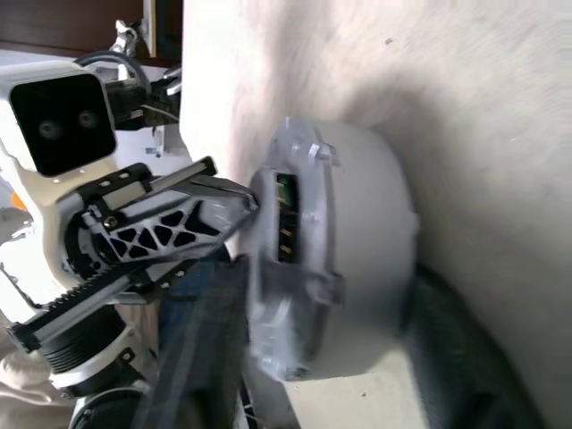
Find out if the point at (x=186, y=204) is farther than 20 centimetres from the camera no
How much deeper does the point at (x=71, y=293) sit in the image than the point at (x=343, y=144)? (in centimeters) Digits only. 6.6
So how far away from us is the point at (x=501, y=251) in this picture? (in centimeters) Digits only. 7.8
